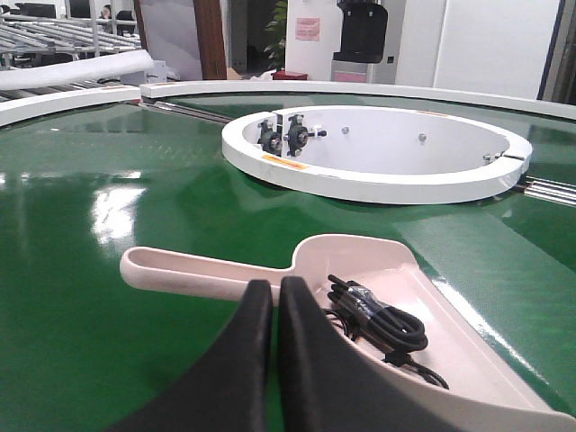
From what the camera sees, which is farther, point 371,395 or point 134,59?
point 134,59

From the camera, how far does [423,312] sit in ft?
1.321

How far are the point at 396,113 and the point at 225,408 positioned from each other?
1.164 metres

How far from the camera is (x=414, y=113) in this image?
1137mm

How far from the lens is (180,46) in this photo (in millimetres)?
2017

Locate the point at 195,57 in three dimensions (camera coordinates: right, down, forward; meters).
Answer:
(-0.349, -0.618, 1.978)

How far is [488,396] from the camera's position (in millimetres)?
314

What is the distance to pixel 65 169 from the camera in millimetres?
732

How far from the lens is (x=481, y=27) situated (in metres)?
3.268

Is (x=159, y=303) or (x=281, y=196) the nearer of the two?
(x=159, y=303)

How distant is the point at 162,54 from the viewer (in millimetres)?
2120

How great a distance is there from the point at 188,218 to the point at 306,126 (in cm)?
61.7

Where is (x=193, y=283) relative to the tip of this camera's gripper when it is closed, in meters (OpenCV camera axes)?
(-0.054, 0.028, 0.176)

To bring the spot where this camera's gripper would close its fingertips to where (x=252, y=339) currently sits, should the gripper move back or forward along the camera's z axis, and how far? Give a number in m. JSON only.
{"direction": "back", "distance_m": 0.030}

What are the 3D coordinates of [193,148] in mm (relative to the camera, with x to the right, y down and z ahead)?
(-159, -96, 878)

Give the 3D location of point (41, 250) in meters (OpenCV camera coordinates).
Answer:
(-0.250, 0.058, 0.484)

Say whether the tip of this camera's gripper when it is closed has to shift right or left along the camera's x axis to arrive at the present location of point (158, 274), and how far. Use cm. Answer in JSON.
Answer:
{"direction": "left", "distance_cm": 7.5}

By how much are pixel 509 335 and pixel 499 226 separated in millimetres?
243

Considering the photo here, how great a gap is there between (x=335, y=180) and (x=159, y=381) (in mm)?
395

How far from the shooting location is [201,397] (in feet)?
0.228

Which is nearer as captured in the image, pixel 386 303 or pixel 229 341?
pixel 229 341

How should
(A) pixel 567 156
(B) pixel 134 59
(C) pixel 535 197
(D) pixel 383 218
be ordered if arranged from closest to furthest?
1. (D) pixel 383 218
2. (C) pixel 535 197
3. (A) pixel 567 156
4. (B) pixel 134 59

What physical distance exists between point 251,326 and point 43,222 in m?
0.529

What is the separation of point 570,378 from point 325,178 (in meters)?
0.379

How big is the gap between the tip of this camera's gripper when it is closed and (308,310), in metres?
0.017

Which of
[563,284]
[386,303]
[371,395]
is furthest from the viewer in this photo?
[563,284]

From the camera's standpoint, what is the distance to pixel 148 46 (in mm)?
2160
